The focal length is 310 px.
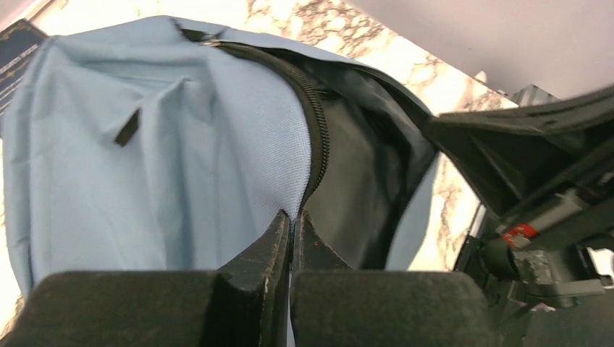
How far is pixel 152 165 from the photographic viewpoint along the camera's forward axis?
0.903 feet

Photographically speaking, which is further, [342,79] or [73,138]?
[73,138]

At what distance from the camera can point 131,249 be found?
285 mm

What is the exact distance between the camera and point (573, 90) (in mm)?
522

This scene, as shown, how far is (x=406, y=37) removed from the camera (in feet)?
1.798

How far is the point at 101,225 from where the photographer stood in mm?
290

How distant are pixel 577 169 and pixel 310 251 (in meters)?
0.138

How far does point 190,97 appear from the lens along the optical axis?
282mm

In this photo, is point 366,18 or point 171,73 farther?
point 366,18

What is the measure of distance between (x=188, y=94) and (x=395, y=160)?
0.193 meters

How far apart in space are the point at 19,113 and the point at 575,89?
768 mm

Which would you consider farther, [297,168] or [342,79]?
[342,79]

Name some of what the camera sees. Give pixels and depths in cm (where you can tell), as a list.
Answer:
- soft dusty-blue fabric backpack (145,159)
- black zipper (317,145): 14.0 cm

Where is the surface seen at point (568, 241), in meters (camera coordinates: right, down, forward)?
(0.129, 0.032, 0.155)

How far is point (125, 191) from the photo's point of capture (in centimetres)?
29.1

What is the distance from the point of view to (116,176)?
0.961 feet

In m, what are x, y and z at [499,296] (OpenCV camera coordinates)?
(0.271, 0.170, 0.443)

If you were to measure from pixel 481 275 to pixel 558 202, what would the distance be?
0.346m
